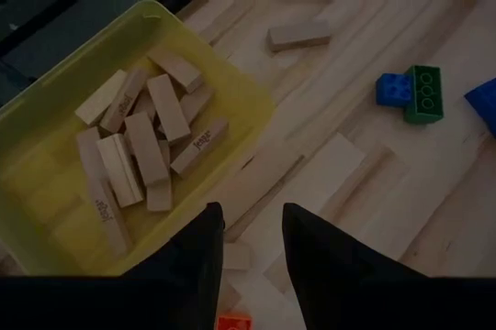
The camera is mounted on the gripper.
1. After a 35 centimetres push forward along its pointing axis, is the end effector still shy of the yellow tray at x=53, y=184?
no
2. Could you tell me how far to the left or right the yellow tray at x=53, y=184 is from the fingers? Roughly is fine. Tell me briefly.
20 centimetres to the left.
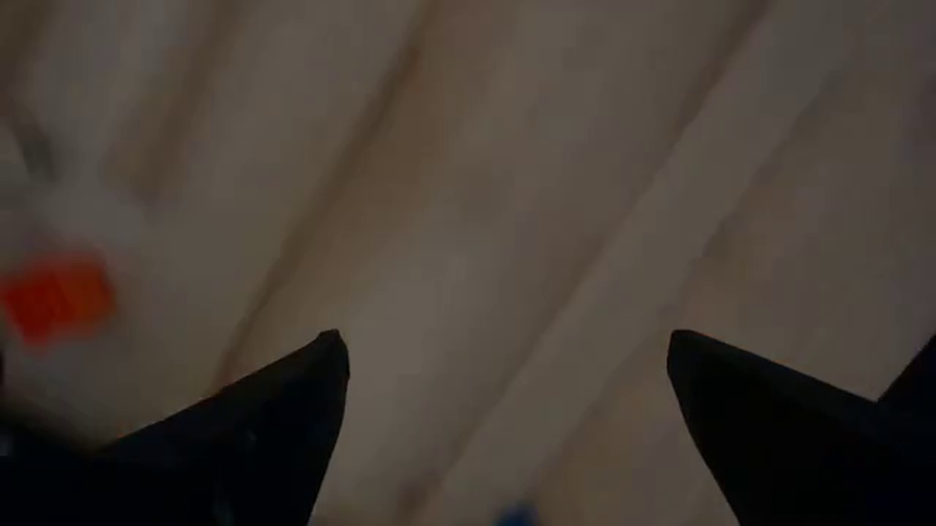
3. After a 4 centimetres push forward along its pointing axis, is the end effector still shy of the orange block at x=54, y=298?
yes
4. Could you tell me how far to the left or right the orange block at x=54, y=298 is from the fingers? Roughly is fine. Tell me briefly.
20 centimetres to the left.
